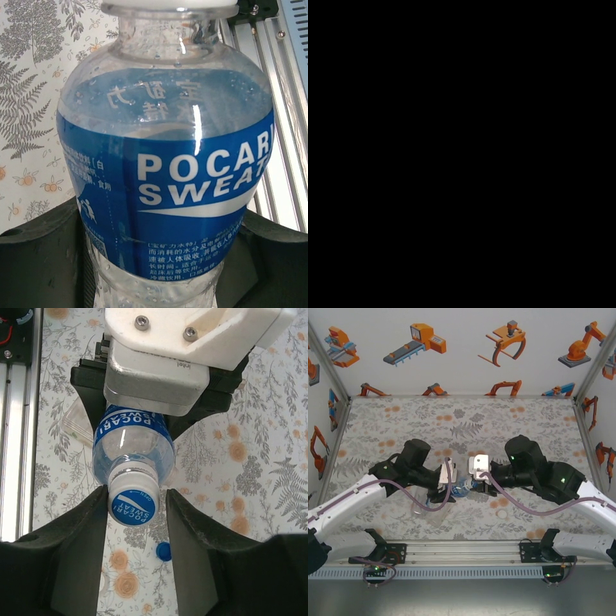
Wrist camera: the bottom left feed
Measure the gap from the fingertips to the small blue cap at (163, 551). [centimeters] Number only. 31.7
